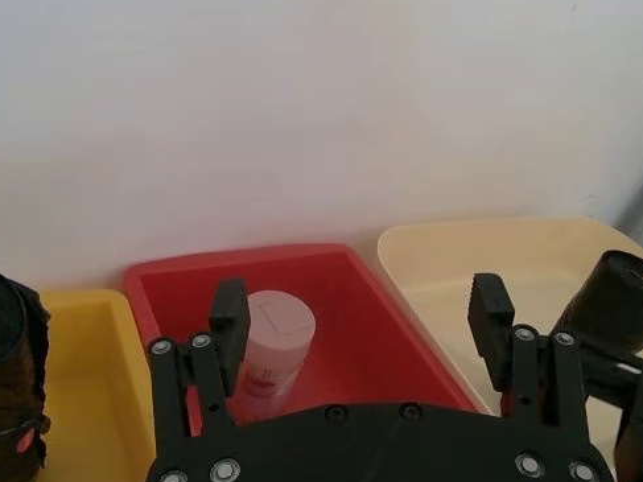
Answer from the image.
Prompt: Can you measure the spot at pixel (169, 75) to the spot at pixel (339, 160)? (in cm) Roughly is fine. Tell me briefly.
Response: approx 15 cm

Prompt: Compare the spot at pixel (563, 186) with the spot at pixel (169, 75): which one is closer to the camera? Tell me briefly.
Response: The spot at pixel (169, 75).

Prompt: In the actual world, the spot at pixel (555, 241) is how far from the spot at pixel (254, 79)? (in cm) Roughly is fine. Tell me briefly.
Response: Approximately 46 cm.

